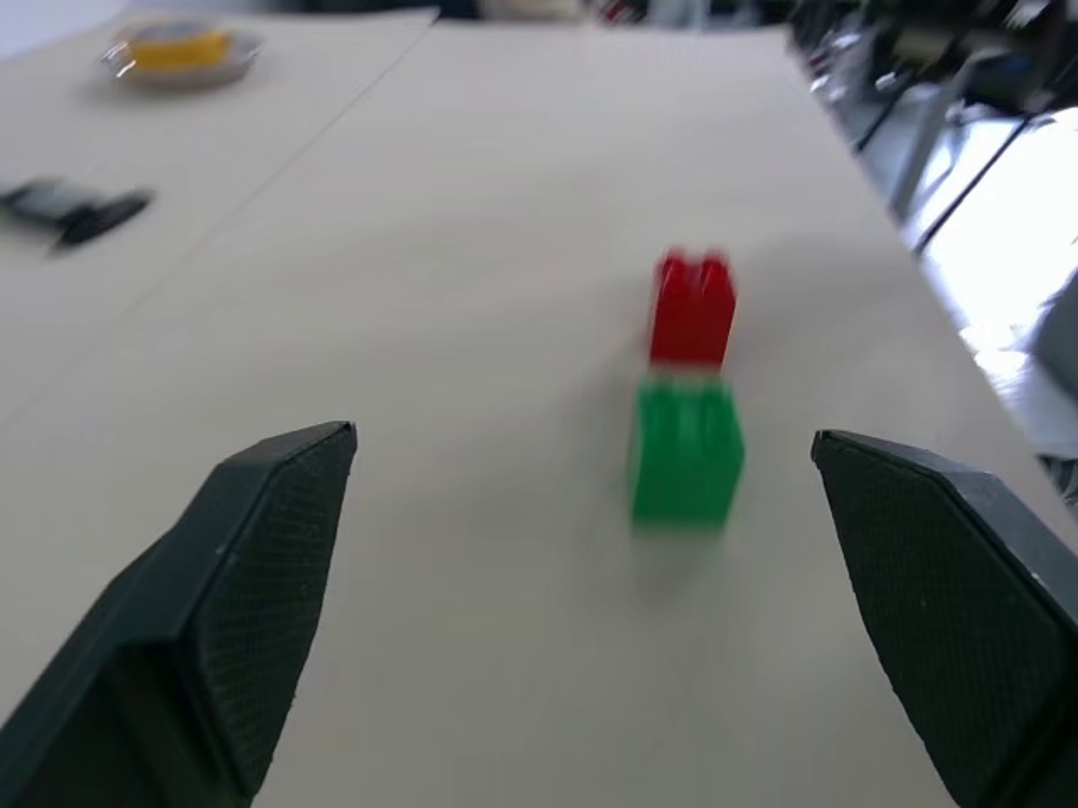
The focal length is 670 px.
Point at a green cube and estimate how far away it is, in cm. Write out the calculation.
Location: (686, 458)
Edges: (687, 381), (687, 526)
Size in the image = 526 - 381 = 145 px
True size ≈ 4.8 cm
Depth = focal length · true size / size in the image = 670 · 4.8 / 145 = 22.2 cm
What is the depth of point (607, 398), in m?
0.265
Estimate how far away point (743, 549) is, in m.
0.207
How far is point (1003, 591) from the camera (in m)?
0.063
